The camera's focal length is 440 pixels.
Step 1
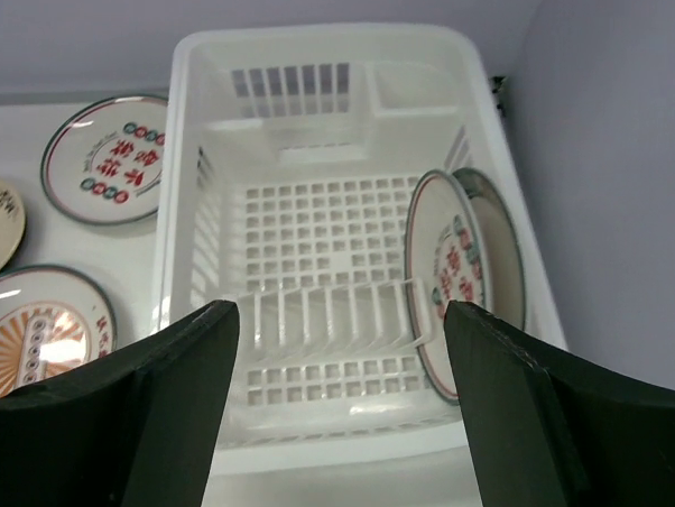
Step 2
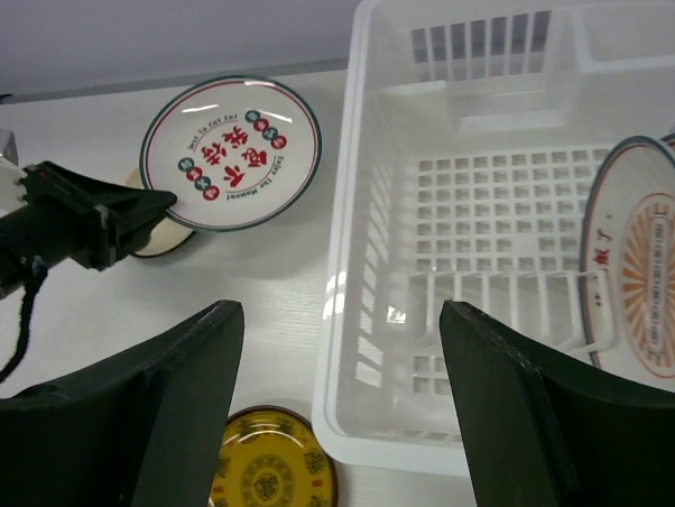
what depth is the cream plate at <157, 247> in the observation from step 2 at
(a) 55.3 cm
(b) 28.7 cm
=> a
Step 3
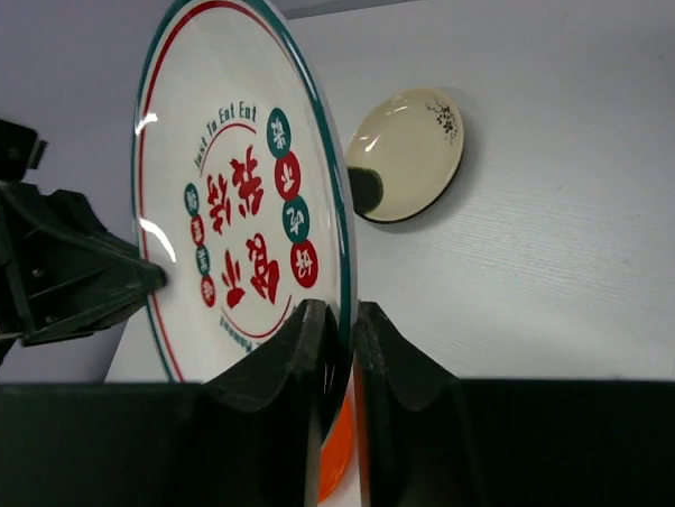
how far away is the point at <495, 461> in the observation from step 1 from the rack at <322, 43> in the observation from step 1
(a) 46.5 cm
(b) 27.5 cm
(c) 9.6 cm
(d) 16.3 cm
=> a
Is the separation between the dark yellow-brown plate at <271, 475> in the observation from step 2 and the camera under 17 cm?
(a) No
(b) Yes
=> a
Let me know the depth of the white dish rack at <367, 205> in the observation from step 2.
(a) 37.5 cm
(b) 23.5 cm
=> a
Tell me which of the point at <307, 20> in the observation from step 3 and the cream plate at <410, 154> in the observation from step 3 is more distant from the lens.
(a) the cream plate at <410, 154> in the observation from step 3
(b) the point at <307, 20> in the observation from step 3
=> b
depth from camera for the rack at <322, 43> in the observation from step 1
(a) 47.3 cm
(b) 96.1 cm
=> a
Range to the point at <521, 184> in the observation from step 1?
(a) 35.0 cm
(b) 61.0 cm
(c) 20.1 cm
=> b
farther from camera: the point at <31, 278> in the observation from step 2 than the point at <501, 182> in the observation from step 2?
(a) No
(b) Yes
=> a
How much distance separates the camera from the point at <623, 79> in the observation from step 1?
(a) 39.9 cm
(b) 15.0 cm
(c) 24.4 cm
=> a
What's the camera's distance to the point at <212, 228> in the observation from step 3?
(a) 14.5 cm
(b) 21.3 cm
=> b
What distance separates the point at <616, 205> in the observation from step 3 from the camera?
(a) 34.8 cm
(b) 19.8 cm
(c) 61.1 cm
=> a
